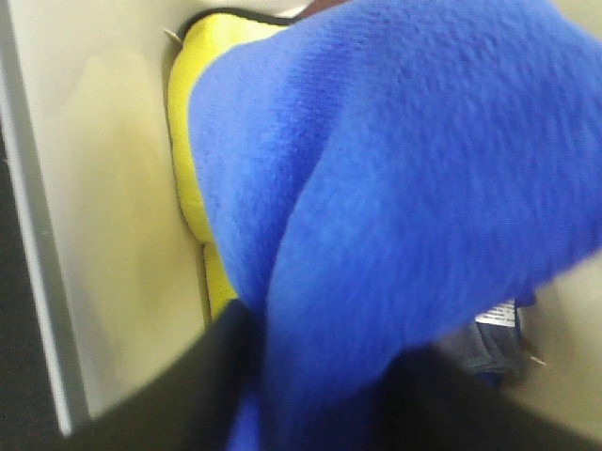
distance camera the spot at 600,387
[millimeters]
369 millimeters
